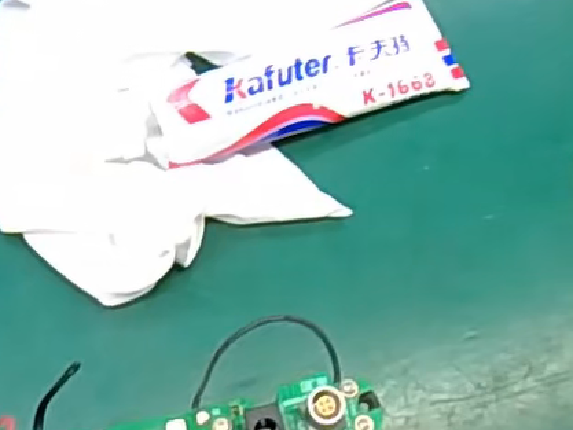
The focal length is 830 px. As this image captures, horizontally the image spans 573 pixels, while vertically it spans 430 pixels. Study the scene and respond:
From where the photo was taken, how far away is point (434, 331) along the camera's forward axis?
0.318 metres

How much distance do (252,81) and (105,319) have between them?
10.5cm

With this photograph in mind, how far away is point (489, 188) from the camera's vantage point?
33.9cm

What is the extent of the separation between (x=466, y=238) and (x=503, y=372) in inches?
2.05

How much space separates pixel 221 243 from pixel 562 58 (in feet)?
0.562

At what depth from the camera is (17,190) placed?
12.65 inches

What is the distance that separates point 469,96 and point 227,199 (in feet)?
0.376

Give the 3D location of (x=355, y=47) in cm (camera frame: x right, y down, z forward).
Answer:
(2.8, -6.9, 33.6)

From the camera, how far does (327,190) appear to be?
0.334 metres

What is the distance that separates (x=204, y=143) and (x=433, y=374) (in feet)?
0.396

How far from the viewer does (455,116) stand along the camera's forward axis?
353 millimetres

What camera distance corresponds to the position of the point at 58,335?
30.8 cm

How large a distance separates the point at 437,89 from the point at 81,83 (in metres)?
0.148

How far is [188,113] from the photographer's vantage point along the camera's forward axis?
1.028ft

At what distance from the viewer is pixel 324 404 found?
20.9cm

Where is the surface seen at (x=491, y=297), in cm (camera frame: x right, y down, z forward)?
(7.8, 3.1, 32.5)

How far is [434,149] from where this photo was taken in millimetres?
346

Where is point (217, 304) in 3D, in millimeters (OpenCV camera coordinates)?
(-26, 33, 320)
